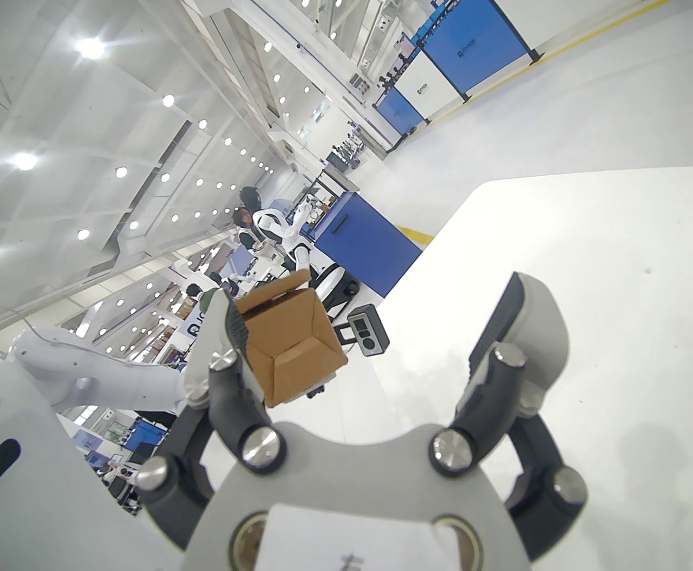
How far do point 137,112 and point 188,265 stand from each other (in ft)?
10.505

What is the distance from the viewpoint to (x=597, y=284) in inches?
13.94

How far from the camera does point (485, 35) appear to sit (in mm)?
3041

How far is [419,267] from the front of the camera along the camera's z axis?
2.452 feet

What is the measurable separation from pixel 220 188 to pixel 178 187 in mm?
922

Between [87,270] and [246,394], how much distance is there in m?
7.050

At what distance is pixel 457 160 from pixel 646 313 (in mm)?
2997

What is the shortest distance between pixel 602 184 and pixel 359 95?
5.321 meters

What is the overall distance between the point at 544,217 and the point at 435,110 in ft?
18.026

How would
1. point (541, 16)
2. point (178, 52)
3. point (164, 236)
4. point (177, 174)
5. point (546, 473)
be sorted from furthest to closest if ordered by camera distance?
point (164, 236) > point (177, 174) > point (178, 52) > point (541, 16) > point (546, 473)

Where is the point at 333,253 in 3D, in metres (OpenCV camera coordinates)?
(-0.138, -0.129, 1.656)

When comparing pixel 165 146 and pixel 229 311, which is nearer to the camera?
pixel 229 311

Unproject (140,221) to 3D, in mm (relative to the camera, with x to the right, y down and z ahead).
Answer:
(-4577, -1114, 5198)

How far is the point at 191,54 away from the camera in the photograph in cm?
372.8

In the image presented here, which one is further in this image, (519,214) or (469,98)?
(469,98)

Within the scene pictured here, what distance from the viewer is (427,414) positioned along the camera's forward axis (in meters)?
0.434

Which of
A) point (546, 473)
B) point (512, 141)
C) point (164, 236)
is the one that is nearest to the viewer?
point (546, 473)

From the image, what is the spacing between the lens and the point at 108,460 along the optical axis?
10.806 ft

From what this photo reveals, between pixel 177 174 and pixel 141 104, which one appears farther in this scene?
pixel 177 174

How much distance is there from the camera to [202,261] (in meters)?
6.048

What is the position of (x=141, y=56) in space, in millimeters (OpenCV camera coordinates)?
(-2891, -2909, 3096)

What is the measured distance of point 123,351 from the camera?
5.097m

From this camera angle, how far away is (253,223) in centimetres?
262.4
